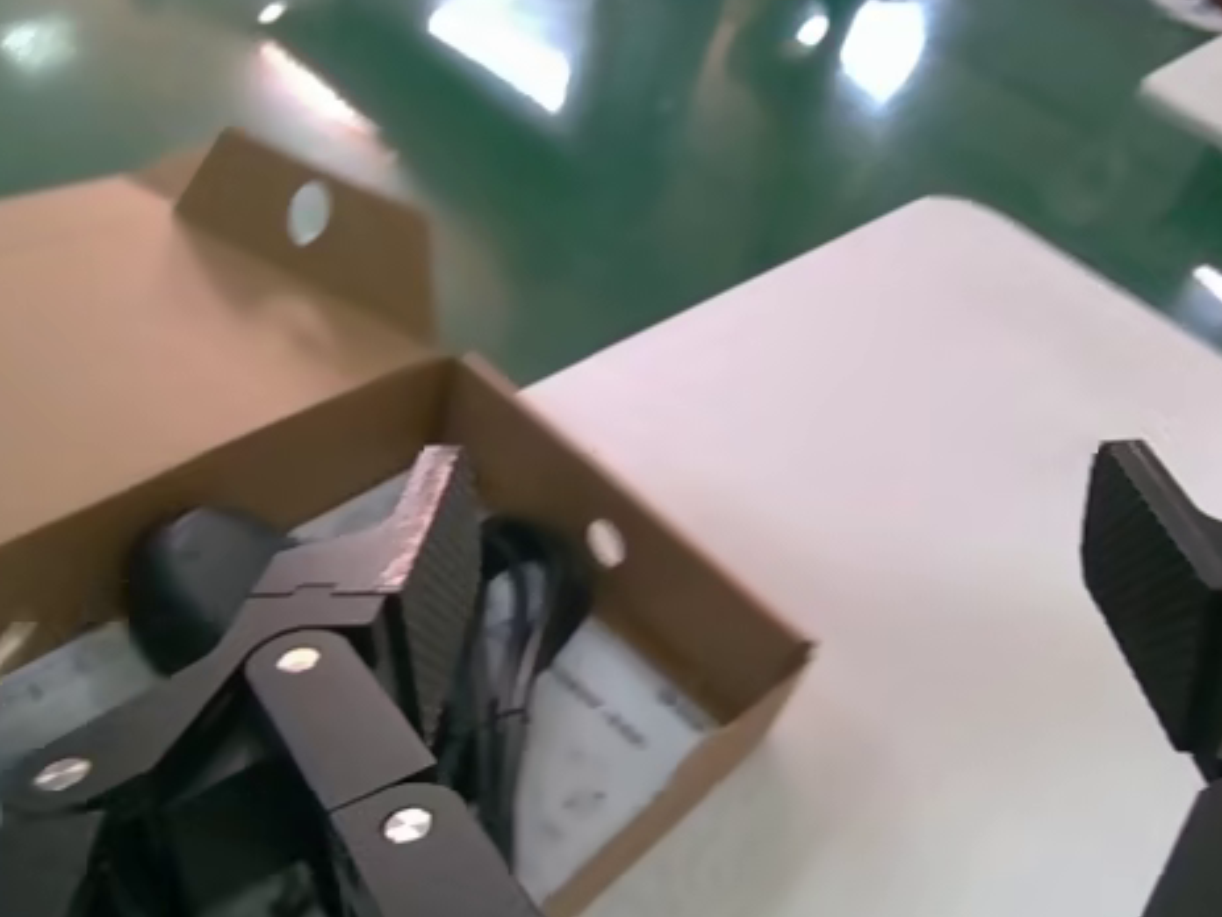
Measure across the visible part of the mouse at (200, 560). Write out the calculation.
Physical span ≈ 4.9 cm
Endpoints: (138, 640), (239, 511)
Apparent span = sqrt((239 - 138)^2 + (640 - 511)^2) = 164 px
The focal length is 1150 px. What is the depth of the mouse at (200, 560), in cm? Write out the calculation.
Depth = focal length * physical span / apparent span = 1150 * 4.9 / 164 = 34.4 cm
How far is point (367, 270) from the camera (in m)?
0.435
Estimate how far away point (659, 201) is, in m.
2.183
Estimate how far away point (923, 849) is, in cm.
39.5
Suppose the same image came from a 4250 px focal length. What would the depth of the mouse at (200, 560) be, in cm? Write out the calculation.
Depth = focal length * physical span / apparent span = 4250 * 4.9 / 164 = 127.0 cm
